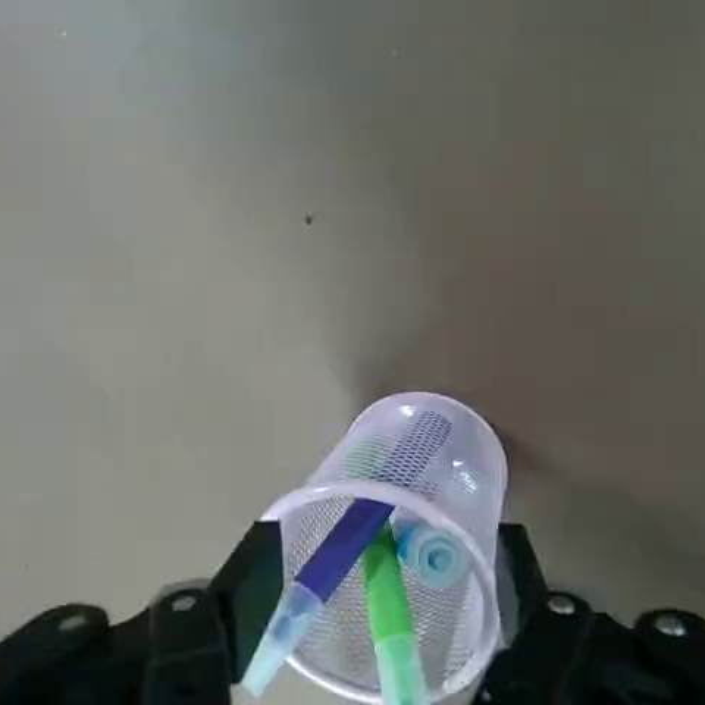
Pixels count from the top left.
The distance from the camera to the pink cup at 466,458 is 0.22 m.
